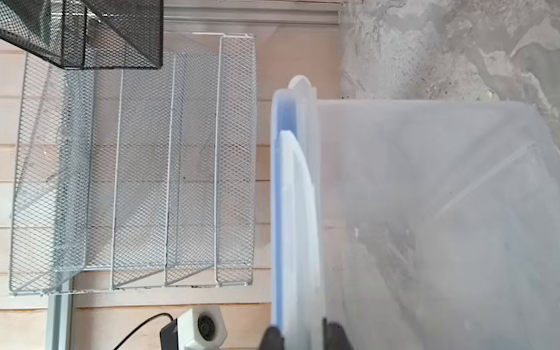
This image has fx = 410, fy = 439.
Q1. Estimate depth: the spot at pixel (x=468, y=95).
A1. That's 233 millimetres.

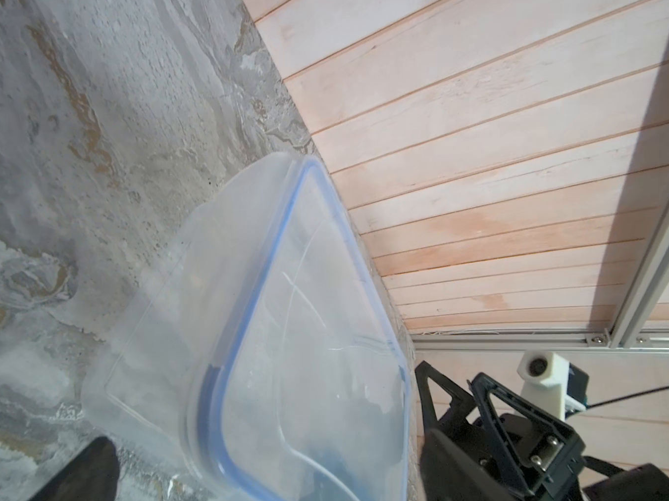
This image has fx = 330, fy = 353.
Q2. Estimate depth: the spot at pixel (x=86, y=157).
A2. That's 142 millimetres.

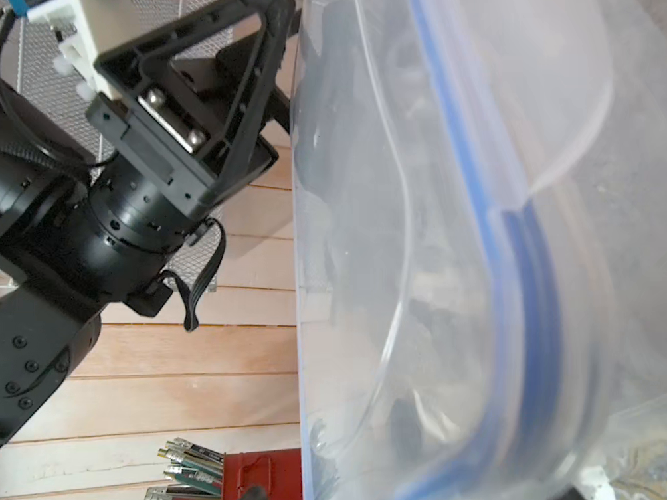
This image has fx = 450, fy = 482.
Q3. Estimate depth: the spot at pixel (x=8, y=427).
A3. That's 265 millimetres.

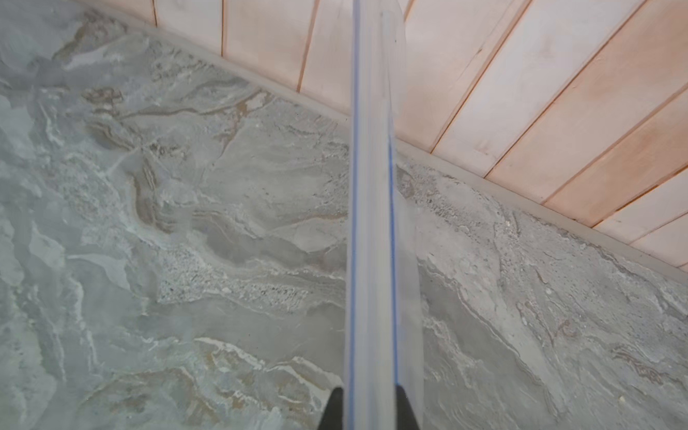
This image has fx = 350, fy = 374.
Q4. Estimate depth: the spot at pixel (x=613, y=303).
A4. That's 303 millimetres.

